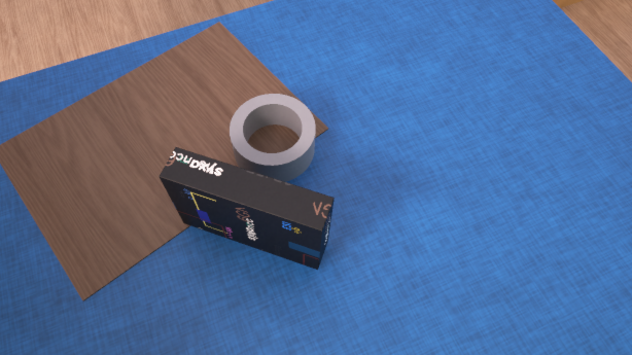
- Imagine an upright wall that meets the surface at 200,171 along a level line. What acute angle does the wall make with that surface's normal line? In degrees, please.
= 0
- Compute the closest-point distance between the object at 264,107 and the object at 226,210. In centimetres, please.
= 4.9
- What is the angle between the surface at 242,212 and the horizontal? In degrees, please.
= 90
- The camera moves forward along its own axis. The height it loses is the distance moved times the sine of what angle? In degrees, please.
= 62
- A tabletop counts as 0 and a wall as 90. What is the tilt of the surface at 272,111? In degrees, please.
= 90
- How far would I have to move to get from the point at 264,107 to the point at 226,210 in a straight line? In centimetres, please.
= 18.2
